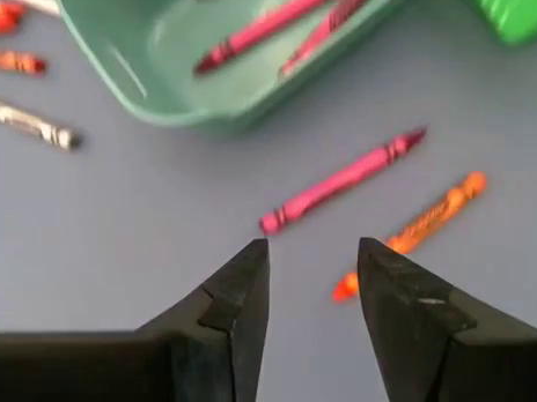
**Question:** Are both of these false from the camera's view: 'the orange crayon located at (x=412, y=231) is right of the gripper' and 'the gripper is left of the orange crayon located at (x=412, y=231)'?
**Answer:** no

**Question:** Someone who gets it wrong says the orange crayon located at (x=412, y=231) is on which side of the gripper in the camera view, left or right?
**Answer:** left

